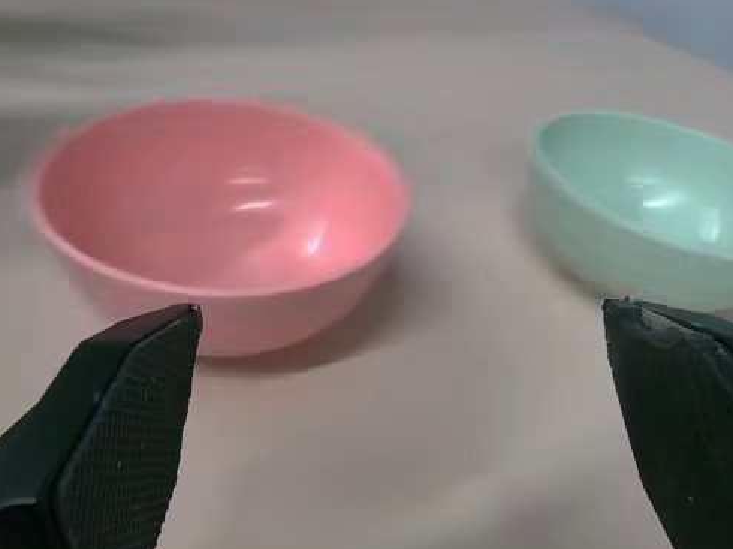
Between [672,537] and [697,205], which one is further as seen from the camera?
[697,205]

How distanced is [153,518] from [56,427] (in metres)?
0.02

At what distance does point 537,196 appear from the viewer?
26.5cm

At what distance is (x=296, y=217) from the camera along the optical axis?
0.27m

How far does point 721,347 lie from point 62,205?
20.7 centimetres

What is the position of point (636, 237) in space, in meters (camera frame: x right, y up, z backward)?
(0.104, 0.015, -0.230)

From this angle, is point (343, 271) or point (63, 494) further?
point (343, 271)

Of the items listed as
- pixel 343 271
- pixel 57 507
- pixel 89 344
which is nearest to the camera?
pixel 57 507

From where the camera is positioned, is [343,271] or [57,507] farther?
[343,271]

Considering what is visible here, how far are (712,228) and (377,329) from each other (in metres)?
0.20

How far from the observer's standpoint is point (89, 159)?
22.6cm

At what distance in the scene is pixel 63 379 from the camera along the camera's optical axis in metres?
0.07

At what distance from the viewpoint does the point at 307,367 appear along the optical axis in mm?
215

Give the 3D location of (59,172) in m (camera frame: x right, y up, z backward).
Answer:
(-0.112, 0.037, -0.210)

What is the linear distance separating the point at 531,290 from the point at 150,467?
222 mm

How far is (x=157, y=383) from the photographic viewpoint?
0.08 m

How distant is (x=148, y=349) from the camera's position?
0.08 meters

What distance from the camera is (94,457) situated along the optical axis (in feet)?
0.20

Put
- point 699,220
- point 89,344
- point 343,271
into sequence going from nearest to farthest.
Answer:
point 89,344 < point 343,271 < point 699,220

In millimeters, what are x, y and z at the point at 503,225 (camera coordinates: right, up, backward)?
(71, 26, -310)

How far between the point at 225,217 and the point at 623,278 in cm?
17.5

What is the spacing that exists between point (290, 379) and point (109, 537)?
0.14 metres

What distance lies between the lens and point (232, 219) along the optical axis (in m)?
0.27
